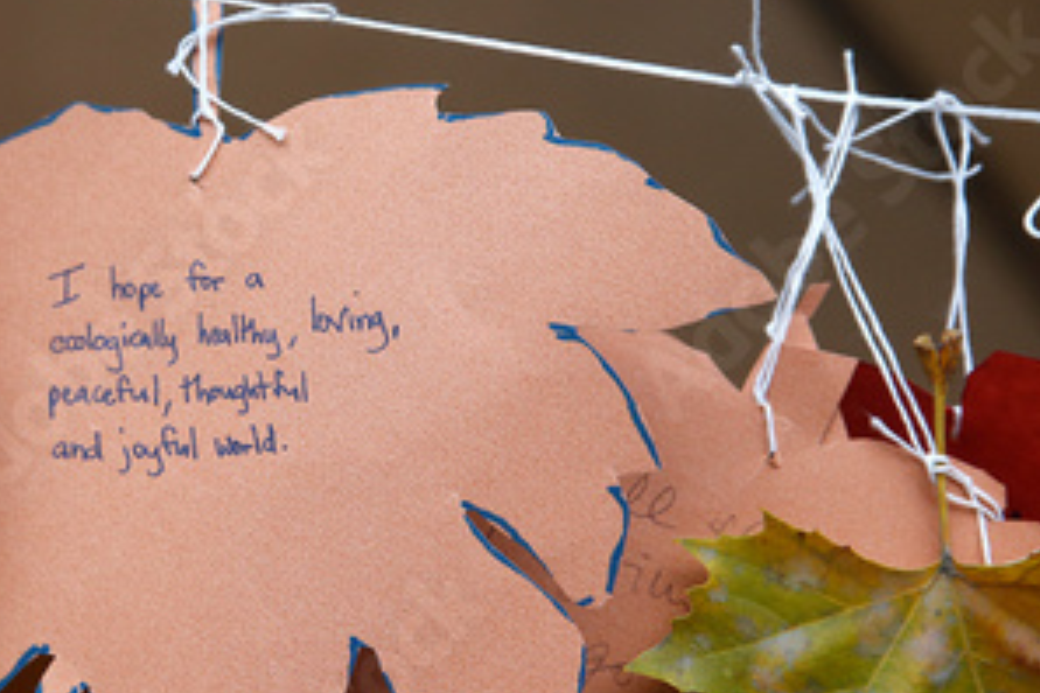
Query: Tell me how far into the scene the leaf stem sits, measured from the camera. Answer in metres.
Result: 0.447 m
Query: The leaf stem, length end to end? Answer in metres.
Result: 0.042 m
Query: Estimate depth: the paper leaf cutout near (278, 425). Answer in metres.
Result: 0.438 m
